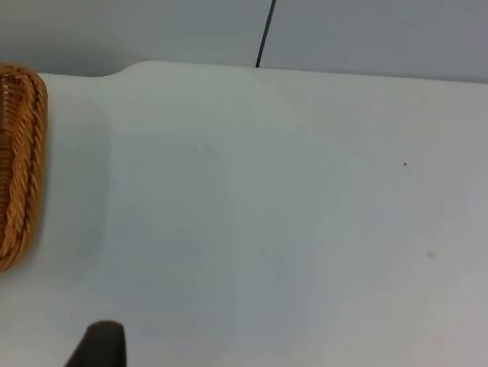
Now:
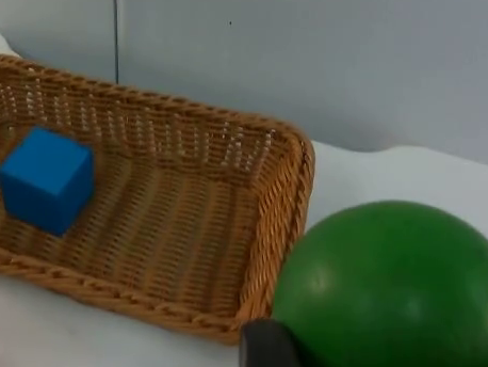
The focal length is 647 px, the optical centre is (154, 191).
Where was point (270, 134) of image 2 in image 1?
[4, 79]
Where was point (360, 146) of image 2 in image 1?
[104, 71]
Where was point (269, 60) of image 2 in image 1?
out of view
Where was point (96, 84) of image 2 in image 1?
out of view
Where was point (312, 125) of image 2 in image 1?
[57, 60]
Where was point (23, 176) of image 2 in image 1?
out of view
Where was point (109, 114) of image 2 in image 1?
out of view
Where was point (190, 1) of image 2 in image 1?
out of view
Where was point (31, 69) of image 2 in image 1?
out of view
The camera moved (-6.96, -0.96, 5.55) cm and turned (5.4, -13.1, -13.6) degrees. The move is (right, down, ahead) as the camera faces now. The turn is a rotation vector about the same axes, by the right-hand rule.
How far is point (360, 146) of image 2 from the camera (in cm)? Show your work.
Match in image 1: (104, 71)
Lens distortion: small
Corrected for the turn = (104, 71) rotated by (-5.4, 13.1, 13.6) degrees = (274, 141)
Disparity in x = 274 - 360 = -86 px
Pixels from centre = 274 - 154 = 120 px
Depth = (focal length * move right - pixels from centre * move ahead) / disparity = (647 * (-6.96) - 120 * 5.55) / (-86) = (-4503.12 - 666) / (-86) = -5169.12 / (-86) = 60.1 cm
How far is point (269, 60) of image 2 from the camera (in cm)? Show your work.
Match in image 1: out of view, so can't triangulate
Estimated depth ≈ 57.8 cm
